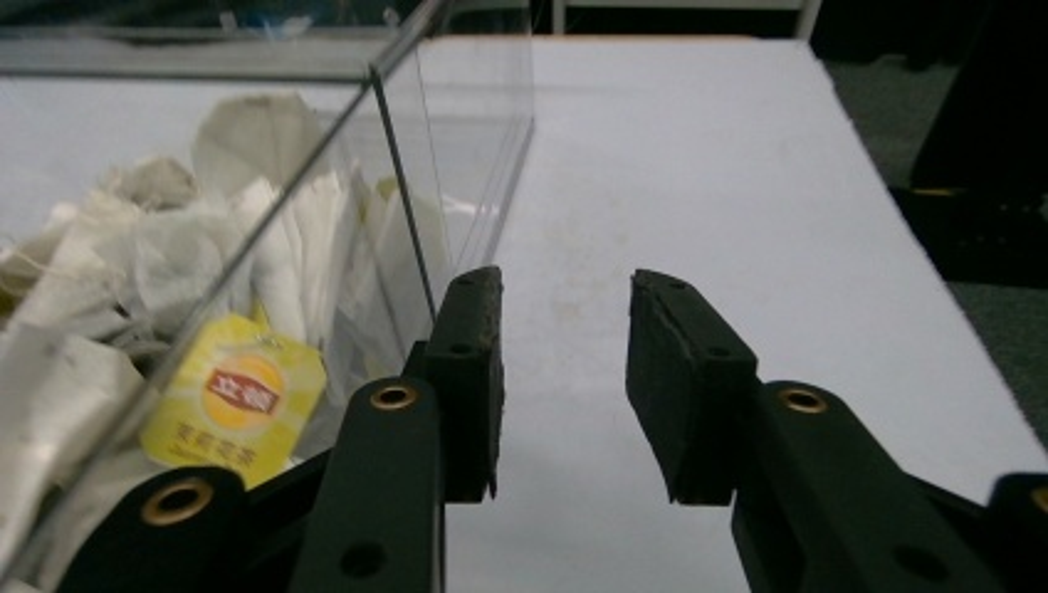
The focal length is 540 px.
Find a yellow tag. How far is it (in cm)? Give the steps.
Position in the image: (248, 381)
Opposite edges: (175, 375), (298, 434)
Size in the image = √((298 - 175)² + (434 - 375)²) = 136 px
Physical size ≈ 2.8 cm
Depth = focal length × physical size / size in the image = 540 × 2.8 / 136 = 11.1 cm
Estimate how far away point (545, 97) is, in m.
0.341
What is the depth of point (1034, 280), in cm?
105.2
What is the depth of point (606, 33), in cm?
199.0
